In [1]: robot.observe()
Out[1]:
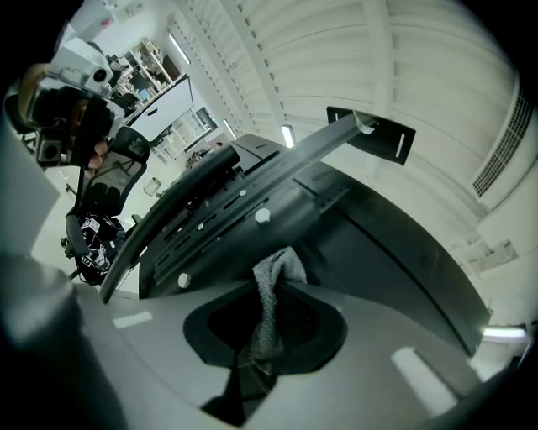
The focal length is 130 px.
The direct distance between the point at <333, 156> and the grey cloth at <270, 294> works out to 218.2 centimeters.
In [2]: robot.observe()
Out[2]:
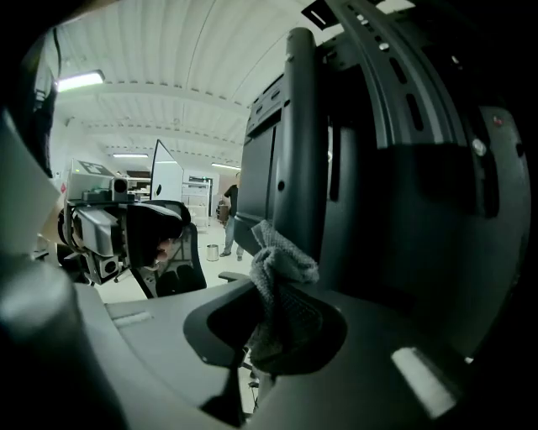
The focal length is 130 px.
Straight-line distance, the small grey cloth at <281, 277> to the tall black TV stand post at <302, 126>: 14.9 centimeters.
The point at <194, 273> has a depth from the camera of 74.3 centimeters.
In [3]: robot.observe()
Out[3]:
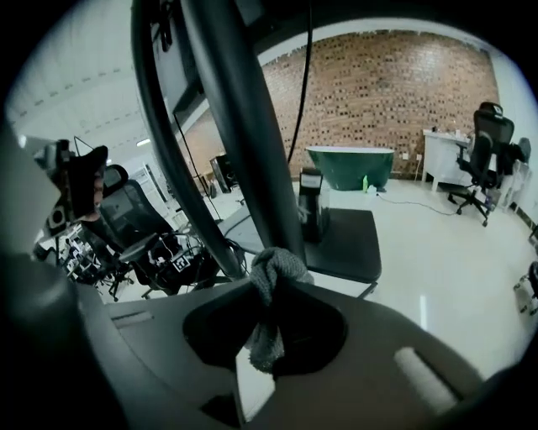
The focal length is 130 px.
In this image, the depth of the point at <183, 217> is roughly 222.1 centimeters.
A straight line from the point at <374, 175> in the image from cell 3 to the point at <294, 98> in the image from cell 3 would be 181.0 centimeters long.
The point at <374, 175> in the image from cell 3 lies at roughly 138.5 centimeters from the camera.
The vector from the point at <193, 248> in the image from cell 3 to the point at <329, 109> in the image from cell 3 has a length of 250.7 centimeters.
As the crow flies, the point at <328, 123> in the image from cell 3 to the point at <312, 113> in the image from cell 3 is 33.1 centimeters.
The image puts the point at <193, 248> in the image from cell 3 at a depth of 50.3 centimeters.
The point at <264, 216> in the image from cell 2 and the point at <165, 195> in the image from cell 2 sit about 137.7 centimeters from each other.
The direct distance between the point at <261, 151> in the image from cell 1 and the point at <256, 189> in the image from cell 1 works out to 34.3 centimeters.
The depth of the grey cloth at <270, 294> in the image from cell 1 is 9.0 centimeters.
